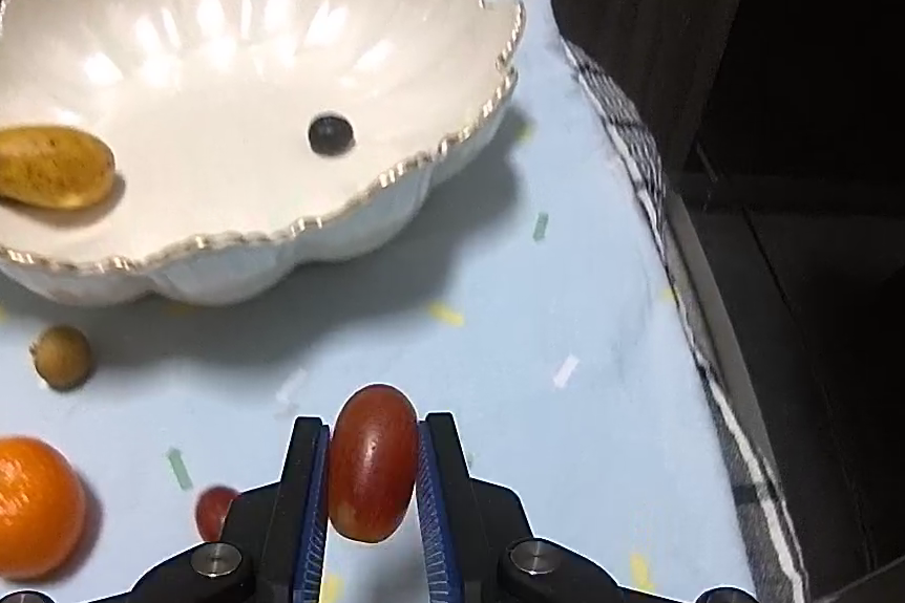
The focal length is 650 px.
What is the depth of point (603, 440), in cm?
20.1
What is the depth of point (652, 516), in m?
0.182
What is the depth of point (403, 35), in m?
0.328
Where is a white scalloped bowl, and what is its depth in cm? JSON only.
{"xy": [201, 56], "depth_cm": 36.0}
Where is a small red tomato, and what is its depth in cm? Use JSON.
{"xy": [370, 458], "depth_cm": 10.9}
